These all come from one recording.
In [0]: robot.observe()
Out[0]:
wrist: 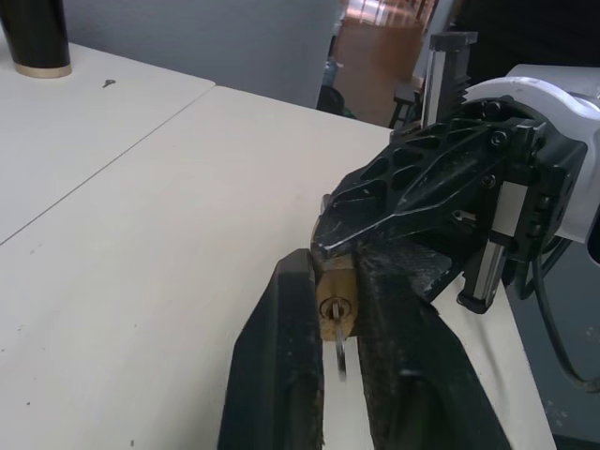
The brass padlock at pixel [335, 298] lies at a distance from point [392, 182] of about 3.6 cm.
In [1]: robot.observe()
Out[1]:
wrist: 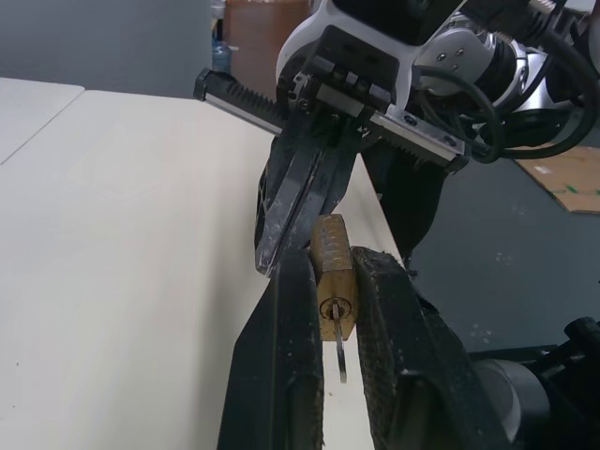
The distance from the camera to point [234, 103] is 15.5 cm.
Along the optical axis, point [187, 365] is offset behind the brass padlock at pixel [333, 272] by 13.6 cm.
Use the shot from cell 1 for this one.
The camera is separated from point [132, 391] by 20.6 cm.
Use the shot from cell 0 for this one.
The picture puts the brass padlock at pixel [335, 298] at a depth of 8.7 cm.
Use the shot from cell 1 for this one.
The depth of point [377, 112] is 14.5 cm.
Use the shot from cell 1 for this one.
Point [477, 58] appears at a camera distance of 25.2 cm.
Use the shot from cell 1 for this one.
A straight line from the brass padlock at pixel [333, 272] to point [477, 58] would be 23.7 cm long.
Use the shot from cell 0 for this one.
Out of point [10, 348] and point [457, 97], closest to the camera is point [457, 97].
